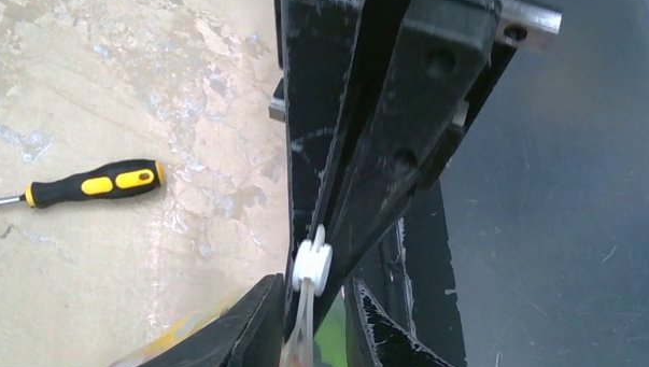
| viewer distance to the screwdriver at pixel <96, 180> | 375 millimetres |
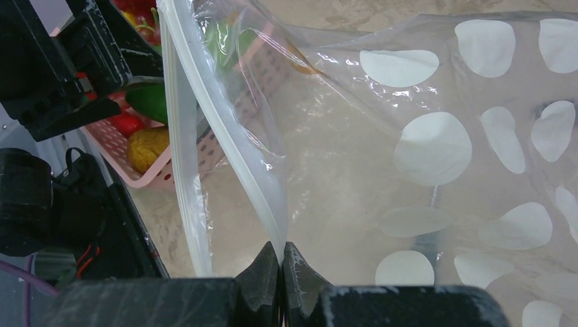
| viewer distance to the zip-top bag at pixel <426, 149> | 290 millimetres |
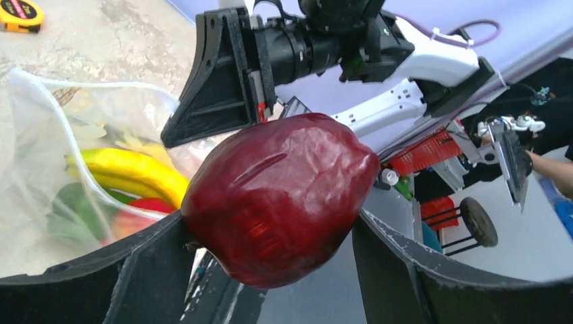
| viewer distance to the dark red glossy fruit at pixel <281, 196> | 105 millimetres |
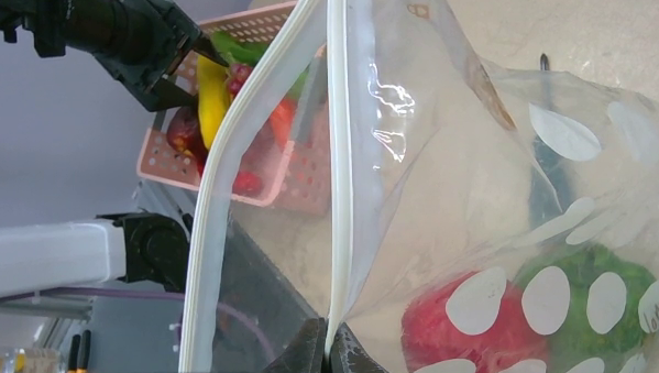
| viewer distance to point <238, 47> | 596 millimetres |
